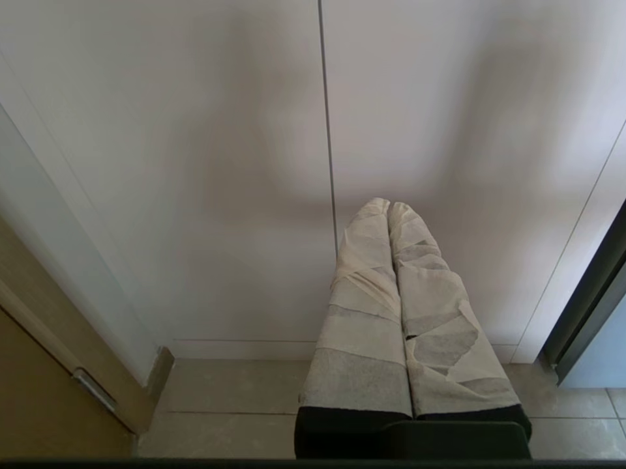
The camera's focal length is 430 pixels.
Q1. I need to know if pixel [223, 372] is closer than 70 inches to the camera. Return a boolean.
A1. true

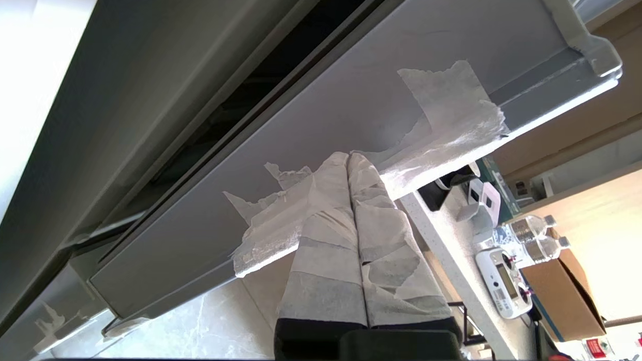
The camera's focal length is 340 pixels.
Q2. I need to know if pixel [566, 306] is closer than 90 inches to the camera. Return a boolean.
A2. true

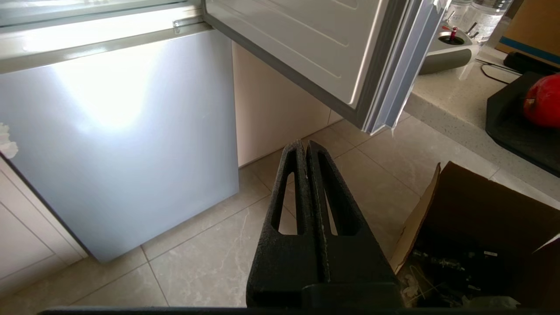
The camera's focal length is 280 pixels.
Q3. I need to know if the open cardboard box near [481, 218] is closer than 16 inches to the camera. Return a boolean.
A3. false

